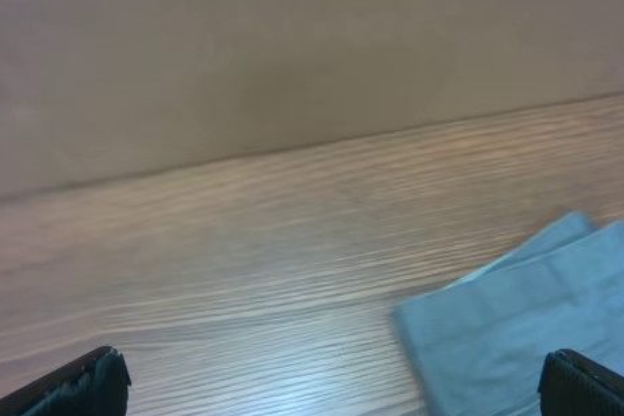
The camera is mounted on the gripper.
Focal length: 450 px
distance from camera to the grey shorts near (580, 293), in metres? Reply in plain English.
Its depth is about 0.36 meters.

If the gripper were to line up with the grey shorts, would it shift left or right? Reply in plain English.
Right!

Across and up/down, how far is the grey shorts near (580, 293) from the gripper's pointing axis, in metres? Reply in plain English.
Shift 0.20 meters to the right and 0.14 meters down.

